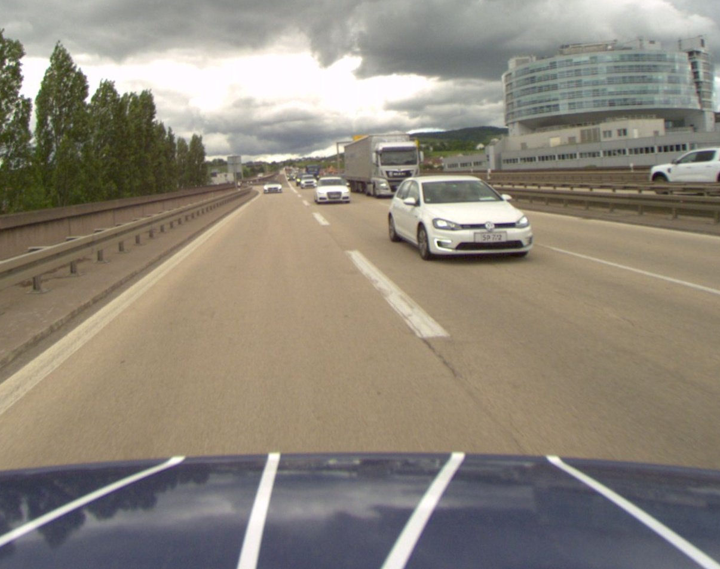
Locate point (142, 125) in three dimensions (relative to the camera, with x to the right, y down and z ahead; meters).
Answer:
(-23.71, -16.84, 54.35)

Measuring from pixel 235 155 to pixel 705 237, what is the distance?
40.1 metres

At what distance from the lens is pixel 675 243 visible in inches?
474

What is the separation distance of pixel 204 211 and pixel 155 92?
5060 centimetres

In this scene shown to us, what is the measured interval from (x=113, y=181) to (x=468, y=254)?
42753 millimetres

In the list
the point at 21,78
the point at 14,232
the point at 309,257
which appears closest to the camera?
the point at 14,232

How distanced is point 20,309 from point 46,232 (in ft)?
10.5

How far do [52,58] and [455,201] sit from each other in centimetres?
3760

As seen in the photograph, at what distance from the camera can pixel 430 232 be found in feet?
34.5

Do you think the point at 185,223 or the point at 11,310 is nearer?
the point at 11,310

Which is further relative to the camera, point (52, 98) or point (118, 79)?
point (118, 79)

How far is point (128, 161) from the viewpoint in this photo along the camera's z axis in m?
47.0

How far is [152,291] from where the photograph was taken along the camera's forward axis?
26.3ft

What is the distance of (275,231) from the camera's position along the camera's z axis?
15.8 m

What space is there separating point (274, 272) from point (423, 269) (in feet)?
8.19

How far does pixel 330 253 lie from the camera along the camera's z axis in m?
11.3

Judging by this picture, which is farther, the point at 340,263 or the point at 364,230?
the point at 364,230

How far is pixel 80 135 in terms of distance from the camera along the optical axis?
35.8m

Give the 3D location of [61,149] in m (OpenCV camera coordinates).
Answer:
(-21.16, -9.20, 34.76)

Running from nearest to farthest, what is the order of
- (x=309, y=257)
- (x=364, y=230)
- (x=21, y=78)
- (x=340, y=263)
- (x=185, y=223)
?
1. (x=340, y=263)
2. (x=309, y=257)
3. (x=364, y=230)
4. (x=185, y=223)
5. (x=21, y=78)

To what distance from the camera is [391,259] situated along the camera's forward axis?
10550 millimetres

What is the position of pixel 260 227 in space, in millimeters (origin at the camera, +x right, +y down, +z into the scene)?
(-3318, -1823, 17405)

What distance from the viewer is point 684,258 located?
33.7 feet
